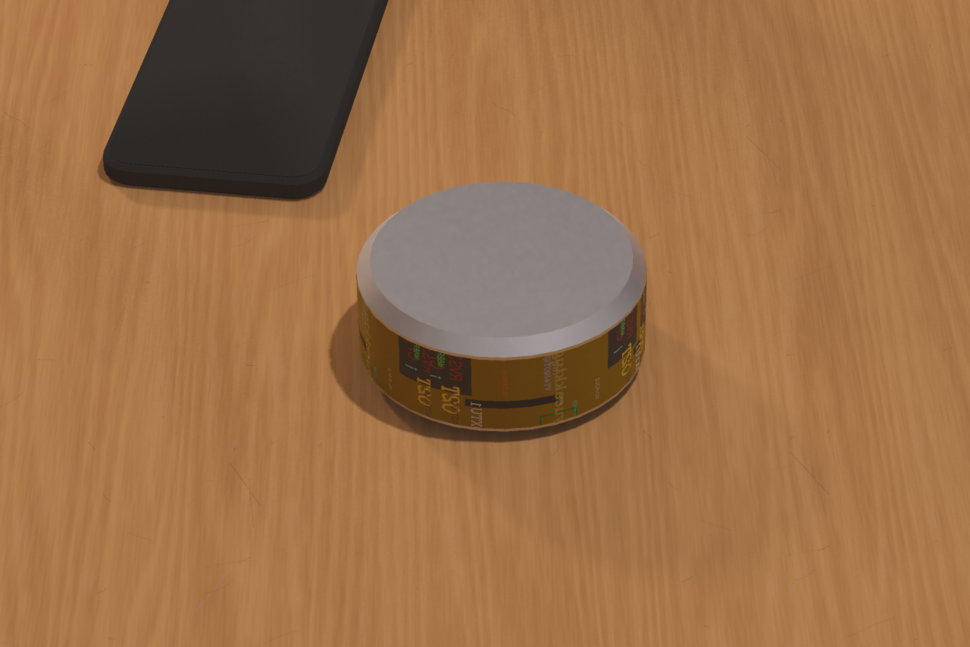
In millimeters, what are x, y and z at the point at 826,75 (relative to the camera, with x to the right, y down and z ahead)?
(114, -83, 1132)

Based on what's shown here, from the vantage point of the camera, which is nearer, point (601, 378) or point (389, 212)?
point (601, 378)

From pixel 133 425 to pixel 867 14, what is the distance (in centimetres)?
31.9

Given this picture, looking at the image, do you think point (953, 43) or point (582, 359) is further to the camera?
point (953, 43)

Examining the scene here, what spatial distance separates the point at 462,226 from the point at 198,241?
0.326 feet

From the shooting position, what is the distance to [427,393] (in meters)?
0.978

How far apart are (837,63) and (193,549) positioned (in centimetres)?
31.4

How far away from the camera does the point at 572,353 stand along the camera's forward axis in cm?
96.8

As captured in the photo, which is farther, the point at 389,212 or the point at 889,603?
the point at 389,212

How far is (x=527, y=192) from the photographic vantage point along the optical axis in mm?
1020

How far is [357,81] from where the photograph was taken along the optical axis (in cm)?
112.3

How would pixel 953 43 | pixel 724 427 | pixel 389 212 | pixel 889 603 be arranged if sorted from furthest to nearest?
1. pixel 953 43
2. pixel 389 212
3. pixel 724 427
4. pixel 889 603

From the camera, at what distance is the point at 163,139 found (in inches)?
43.00

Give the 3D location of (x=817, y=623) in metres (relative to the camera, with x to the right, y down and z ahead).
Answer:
(0.090, 0.081, 0.919)

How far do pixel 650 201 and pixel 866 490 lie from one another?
0.500 feet

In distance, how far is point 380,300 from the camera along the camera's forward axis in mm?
980

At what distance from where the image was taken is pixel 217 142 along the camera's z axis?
1091 millimetres

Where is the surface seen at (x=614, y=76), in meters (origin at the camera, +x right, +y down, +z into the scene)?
(0.043, -0.082, 1.133)

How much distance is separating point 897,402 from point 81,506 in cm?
23.8

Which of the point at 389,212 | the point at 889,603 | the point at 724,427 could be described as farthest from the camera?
the point at 389,212

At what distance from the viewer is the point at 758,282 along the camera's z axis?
1041 mm

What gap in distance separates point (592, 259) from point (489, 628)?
129mm

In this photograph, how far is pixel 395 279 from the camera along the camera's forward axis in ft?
3.235
